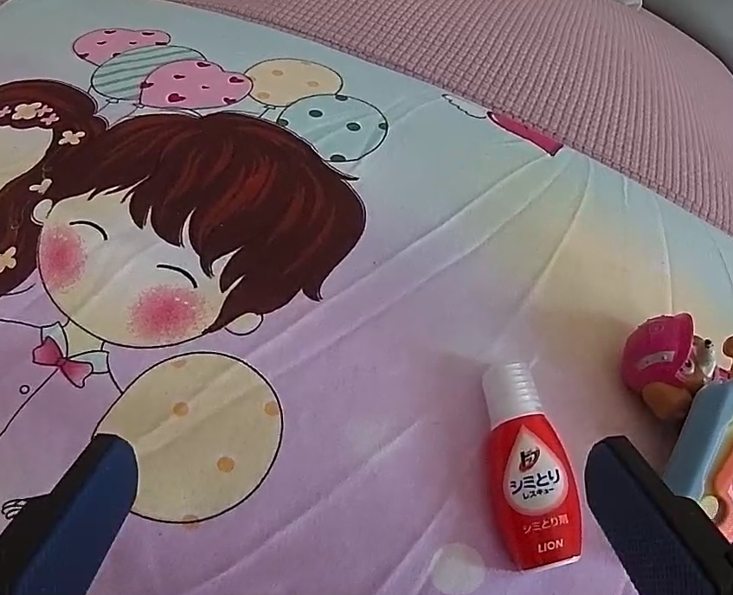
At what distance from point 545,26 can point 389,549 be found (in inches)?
18.61

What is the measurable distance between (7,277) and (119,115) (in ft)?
0.36

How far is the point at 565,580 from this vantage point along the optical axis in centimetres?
15.6

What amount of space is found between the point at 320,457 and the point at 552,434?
0.259 ft

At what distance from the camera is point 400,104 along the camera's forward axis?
303mm

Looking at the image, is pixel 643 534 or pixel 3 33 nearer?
pixel 643 534

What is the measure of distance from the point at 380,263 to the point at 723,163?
0.34 meters

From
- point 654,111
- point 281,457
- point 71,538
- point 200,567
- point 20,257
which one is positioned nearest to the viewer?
point 71,538

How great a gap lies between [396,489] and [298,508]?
1.29 inches

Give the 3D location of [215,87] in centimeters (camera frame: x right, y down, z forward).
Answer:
(-8.7, -12.1, 28.1)

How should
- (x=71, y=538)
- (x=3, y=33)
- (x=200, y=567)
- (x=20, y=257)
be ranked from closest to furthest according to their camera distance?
(x=71, y=538)
(x=200, y=567)
(x=20, y=257)
(x=3, y=33)

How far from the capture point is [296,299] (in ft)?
0.67

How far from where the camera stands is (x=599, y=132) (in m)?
0.36

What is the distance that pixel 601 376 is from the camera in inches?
8.16

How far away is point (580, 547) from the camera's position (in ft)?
0.49

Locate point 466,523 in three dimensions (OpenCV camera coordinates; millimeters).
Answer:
(34, 76, 165)

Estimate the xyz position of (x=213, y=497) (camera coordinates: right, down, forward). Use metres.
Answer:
(-0.049, 0.064, 0.157)

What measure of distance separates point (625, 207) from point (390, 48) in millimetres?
214

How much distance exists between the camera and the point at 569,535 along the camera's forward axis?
0.493 feet

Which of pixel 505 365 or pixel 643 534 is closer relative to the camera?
pixel 643 534

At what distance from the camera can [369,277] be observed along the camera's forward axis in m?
0.22

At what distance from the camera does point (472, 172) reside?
0.27 m
